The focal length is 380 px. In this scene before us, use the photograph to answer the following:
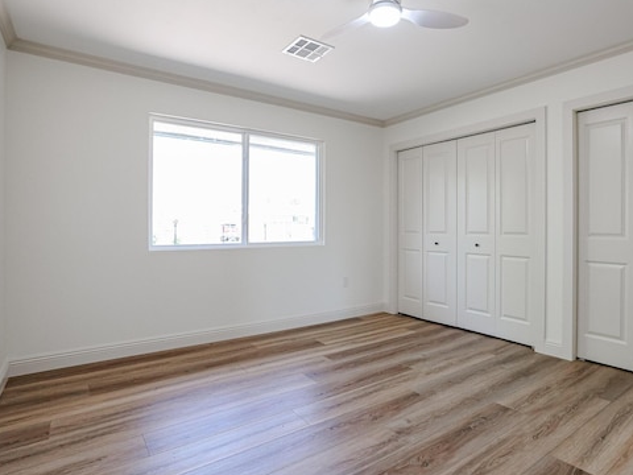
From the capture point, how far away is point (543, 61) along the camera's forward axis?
3019 mm

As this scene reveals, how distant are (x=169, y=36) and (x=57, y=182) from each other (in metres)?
1.46

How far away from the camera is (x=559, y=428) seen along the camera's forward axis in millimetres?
2050

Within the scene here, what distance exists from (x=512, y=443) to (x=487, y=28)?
2.65 metres

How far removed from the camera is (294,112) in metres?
4.28

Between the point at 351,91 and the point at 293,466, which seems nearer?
the point at 293,466

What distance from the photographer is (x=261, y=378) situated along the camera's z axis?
115 inches

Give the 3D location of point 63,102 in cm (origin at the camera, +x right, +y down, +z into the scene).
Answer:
(-200, -108, 317)

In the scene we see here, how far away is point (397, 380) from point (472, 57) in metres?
2.66

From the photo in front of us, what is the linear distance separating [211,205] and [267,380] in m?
1.85

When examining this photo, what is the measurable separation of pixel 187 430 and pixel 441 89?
3627mm

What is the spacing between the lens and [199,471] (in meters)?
1.82

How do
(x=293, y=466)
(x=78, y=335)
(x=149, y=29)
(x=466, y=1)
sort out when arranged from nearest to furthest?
(x=293, y=466)
(x=466, y=1)
(x=149, y=29)
(x=78, y=335)

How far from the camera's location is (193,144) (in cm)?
380

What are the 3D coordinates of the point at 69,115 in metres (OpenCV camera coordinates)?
(-1.98, -0.99, 3.19)

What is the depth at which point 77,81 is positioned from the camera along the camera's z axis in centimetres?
320

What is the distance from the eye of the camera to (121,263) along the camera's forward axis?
11.2 feet

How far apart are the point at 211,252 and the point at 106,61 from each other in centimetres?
185

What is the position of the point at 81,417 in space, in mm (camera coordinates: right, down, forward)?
(-1390, 1071, 2385)

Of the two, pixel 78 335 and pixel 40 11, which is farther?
pixel 78 335

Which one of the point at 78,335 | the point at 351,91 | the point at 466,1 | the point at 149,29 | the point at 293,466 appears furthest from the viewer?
the point at 351,91

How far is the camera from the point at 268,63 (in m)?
3.29
